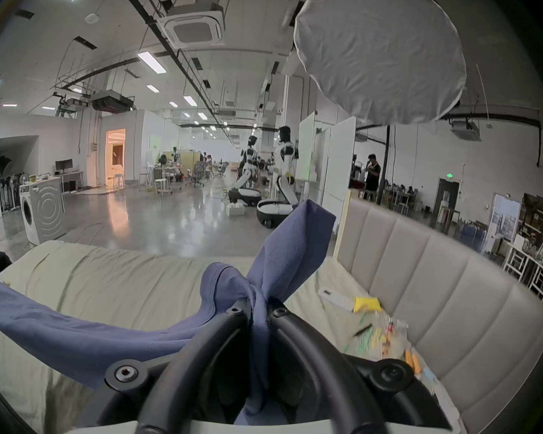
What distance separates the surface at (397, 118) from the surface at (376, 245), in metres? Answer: approximately 0.654 m
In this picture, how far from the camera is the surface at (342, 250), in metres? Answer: approximately 0.901 m
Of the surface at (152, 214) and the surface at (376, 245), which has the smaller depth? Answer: the surface at (376, 245)
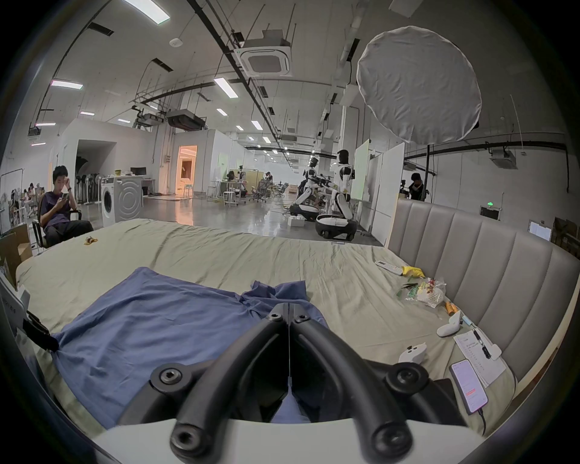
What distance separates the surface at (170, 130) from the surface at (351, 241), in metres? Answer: approximately 8.439 m
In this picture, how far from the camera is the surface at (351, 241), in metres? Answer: approximately 2.900 m
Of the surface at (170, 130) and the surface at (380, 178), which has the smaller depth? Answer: the surface at (380, 178)
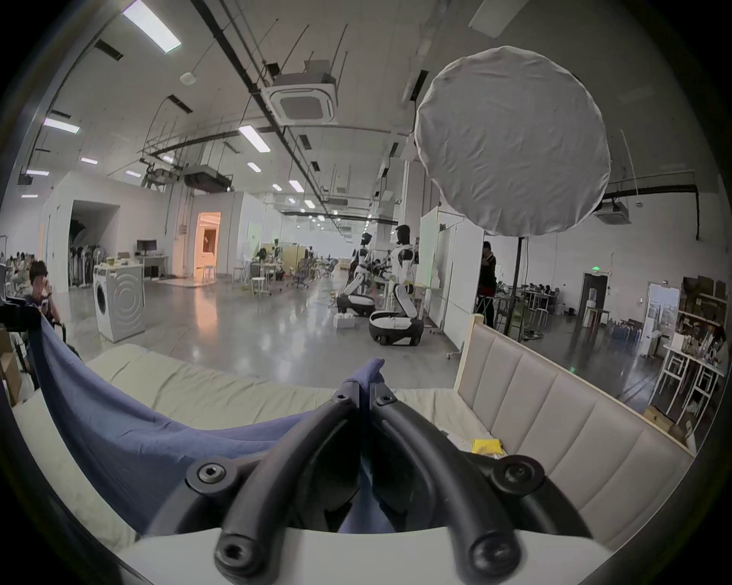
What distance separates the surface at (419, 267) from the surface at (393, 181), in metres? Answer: approximately 4.328 m
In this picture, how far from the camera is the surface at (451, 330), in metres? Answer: approximately 3.032 m
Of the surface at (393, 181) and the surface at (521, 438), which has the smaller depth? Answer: the surface at (521, 438)
